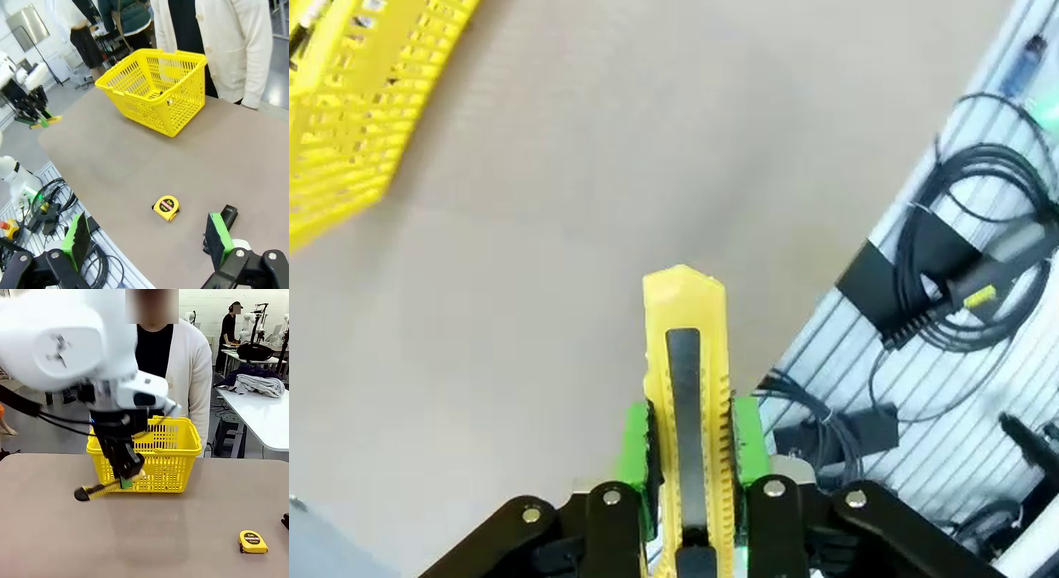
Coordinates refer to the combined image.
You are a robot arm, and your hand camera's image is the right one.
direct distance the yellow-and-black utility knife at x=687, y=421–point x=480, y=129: 32.4 centimetres
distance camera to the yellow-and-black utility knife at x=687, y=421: 13.4 centimetres
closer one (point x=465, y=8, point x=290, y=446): point x=465, y=8
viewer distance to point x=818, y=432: 56.8 centimetres
